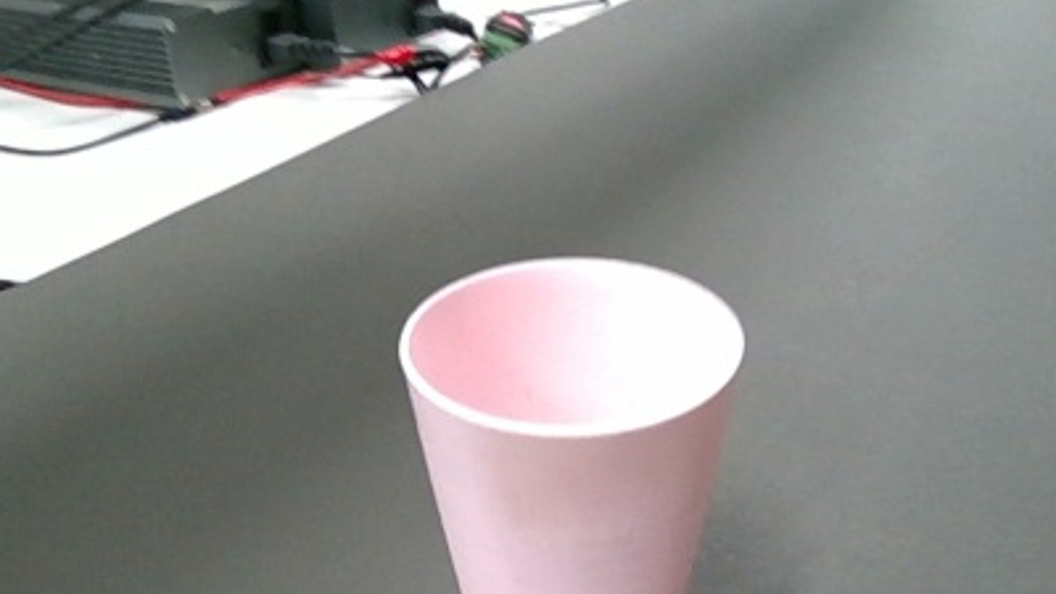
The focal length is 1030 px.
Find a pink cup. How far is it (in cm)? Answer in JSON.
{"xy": [566, 378], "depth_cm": 26.3}
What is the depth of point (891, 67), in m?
0.707
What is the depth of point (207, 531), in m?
0.294
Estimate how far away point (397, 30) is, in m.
0.737
